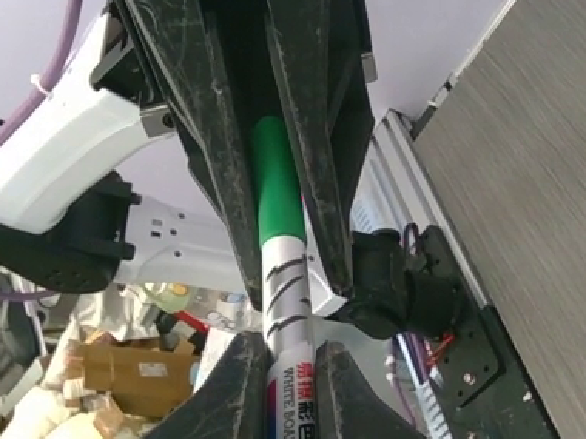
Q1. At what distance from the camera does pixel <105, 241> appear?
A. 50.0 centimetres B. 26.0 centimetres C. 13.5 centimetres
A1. A. 50.0 centimetres

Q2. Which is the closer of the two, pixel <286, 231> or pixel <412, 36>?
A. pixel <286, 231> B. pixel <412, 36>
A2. A. pixel <286, 231>

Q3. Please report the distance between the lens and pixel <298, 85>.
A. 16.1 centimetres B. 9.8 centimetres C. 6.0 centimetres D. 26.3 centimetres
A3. A. 16.1 centimetres

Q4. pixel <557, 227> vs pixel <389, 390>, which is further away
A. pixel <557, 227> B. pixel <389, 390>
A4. B. pixel <389, 390>

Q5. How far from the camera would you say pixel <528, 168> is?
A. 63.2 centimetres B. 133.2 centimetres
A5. A. 63.2 centimetres

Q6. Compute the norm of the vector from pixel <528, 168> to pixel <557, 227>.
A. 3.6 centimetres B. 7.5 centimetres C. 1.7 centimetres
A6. B. 7.5 centimetres

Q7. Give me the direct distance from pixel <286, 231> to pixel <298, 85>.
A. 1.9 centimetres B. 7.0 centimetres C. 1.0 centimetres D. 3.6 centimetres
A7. D. 3.6 centimetres

